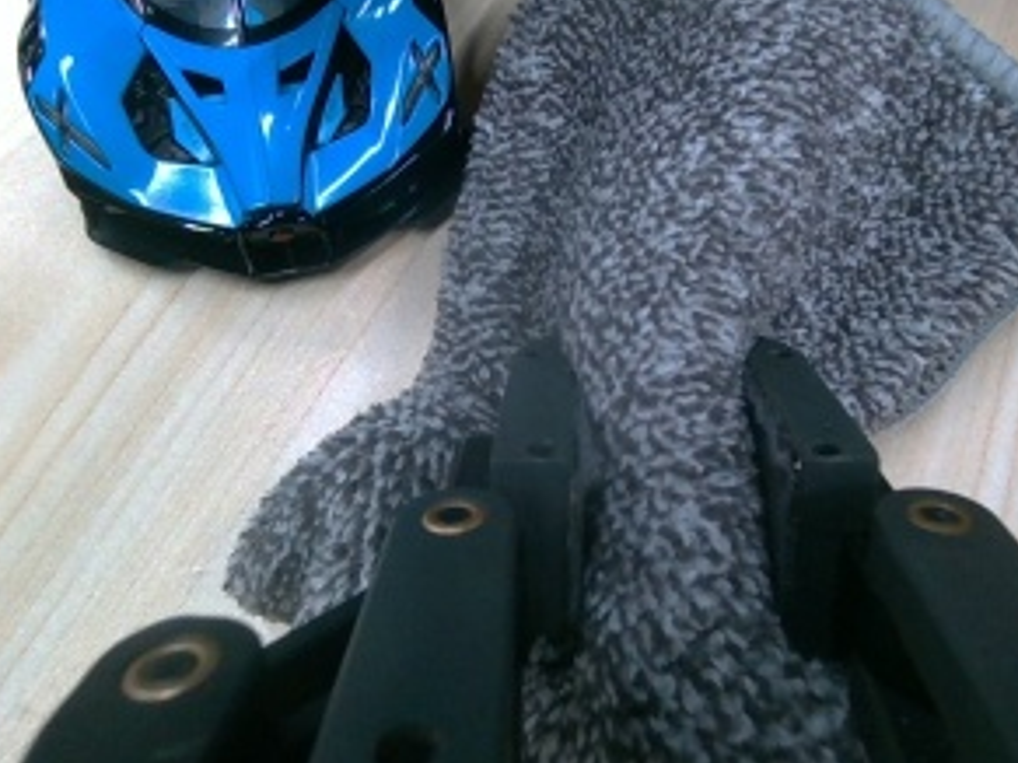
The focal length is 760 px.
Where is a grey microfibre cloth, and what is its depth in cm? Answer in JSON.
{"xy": [778, 166], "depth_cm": 9.6}
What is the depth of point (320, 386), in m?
0.127
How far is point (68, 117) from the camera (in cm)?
11.7
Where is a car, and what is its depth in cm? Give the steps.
Location: (239, 68)
Endpoints: (29, 105), (456, 105)
Apparent span = 456 - 29 = 427 px
True span ~ 6.6 cm
Distance from the camera = focal length * true span / apparent span = 760 * 6.6 / 427 = 11.7 cm
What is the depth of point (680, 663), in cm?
7.0
